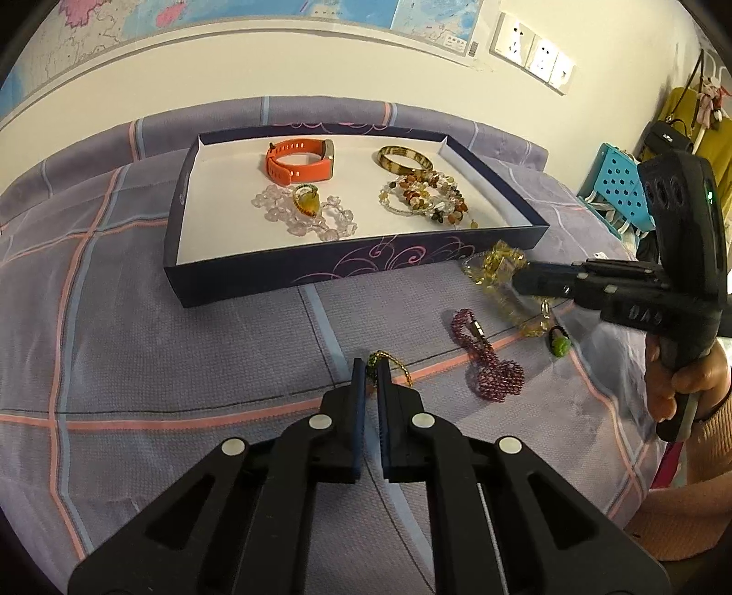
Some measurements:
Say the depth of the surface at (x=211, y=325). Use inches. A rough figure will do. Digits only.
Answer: 5
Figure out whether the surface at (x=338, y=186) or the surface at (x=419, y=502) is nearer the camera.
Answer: surface at (x=419, y=502)
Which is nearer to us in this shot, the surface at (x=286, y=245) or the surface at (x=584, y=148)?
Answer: surface at (x=286, y=245)
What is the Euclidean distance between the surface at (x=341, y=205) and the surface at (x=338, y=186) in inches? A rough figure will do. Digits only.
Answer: 1
